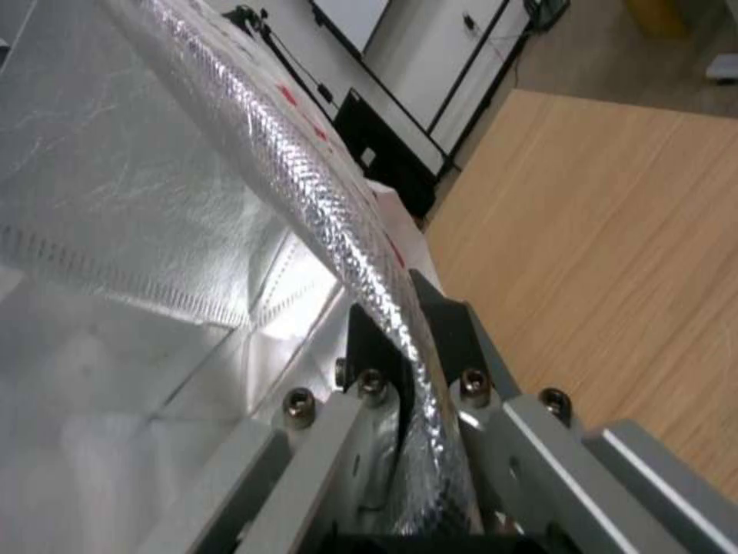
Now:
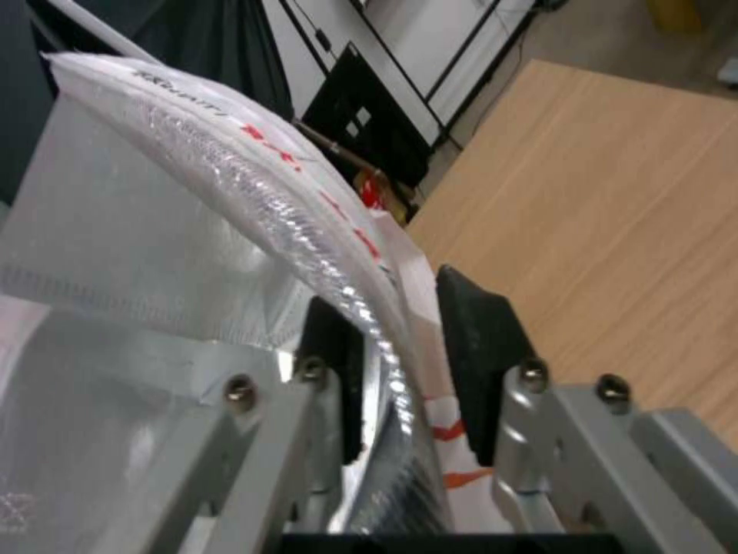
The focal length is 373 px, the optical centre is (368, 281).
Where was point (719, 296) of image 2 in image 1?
[669, 278]
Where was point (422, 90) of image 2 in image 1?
[423, 124]
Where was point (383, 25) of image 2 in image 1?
[381, 69]
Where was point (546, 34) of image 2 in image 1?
[539, 55]
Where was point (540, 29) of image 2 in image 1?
[533, 51]
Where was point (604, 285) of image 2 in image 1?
[579, 283]
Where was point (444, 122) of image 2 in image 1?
[447, 151]
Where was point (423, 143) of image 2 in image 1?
[429, 174]
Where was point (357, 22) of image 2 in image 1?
[357, 70]
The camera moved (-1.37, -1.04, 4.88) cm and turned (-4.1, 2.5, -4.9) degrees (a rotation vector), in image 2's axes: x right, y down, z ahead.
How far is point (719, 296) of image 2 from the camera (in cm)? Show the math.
Match in image 1: (669, 278)
Lens distortion: small
Corrected for the turn = (669, 278) rotated by (4.1, -2.5, 4.9) degrees = (644, 276)
Parallax in x = 644 − 719 = -75 px
Pixels from centre = 644 − 368 = 276 px
Depth = (focal length × move right − pixels from centre × move ahead) / parallax = (373 × (-1.37) − 276 × 4.88) / (-75) = (-511.01 − 1346.88) / (-75) = -1857.89 / (-75) = 24.8 cm
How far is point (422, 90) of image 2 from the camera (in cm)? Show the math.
Match in image 1: (423, 124)
Lens distortion: small, but non-square pixels can throw off triangulation
Depth ≈ 253.6 cm
